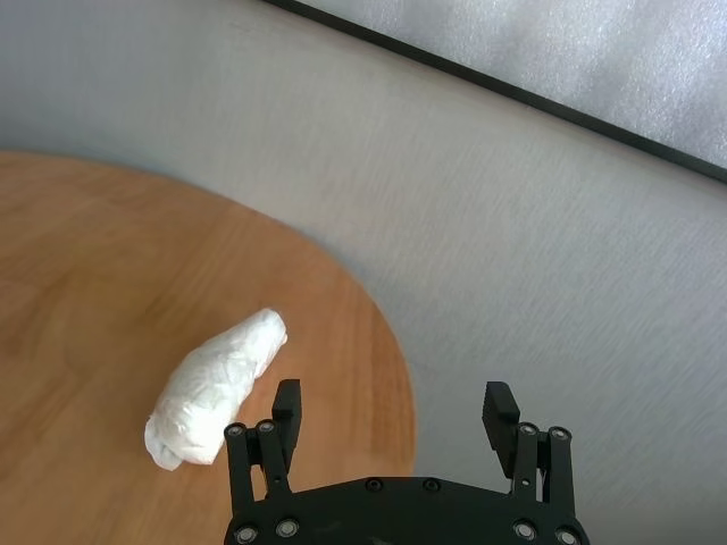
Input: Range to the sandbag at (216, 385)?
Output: The image puts the sandbag at (216, 385) at a depth of 26.6 cm.
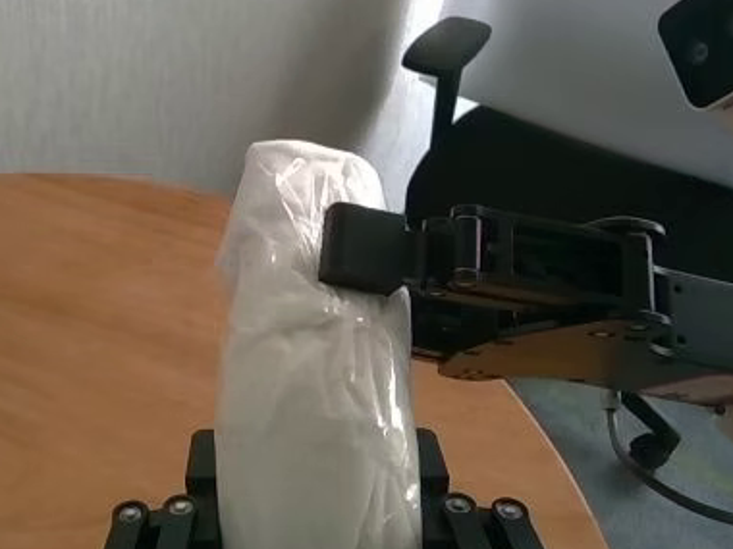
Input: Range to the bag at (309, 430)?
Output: The image puts the bag at (309, 430) at a depth of 14.5 cm.
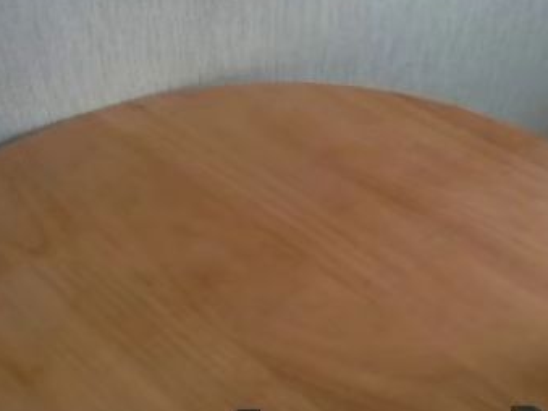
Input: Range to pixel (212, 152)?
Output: The image puts pixel (212, 152) at a depth of 48.4 cm.
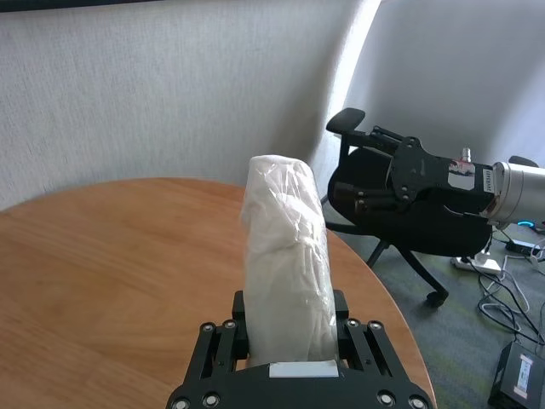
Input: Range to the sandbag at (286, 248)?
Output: The image puts the sandbag at (286, 248) at a depth of 15.1 cm.
